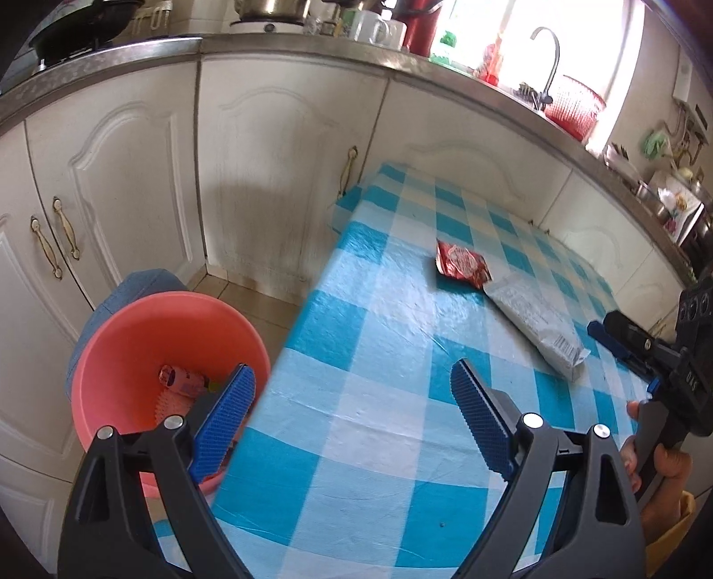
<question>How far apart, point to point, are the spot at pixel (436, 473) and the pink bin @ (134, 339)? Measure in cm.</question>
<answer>Just about 33.1cm.</answer>
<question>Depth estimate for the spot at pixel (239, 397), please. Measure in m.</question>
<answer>The depth is 0.094m.</answer>
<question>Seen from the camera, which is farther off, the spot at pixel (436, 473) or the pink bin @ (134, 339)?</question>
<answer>That would be the pink bin @ (134, 339).</answer>
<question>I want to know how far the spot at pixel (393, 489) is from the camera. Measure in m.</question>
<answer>I'd say 0.120m.</answer>
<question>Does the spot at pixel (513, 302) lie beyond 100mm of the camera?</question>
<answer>Yes</answer>
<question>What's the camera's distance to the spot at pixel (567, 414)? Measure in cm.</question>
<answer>About 17.7cm.</answer>
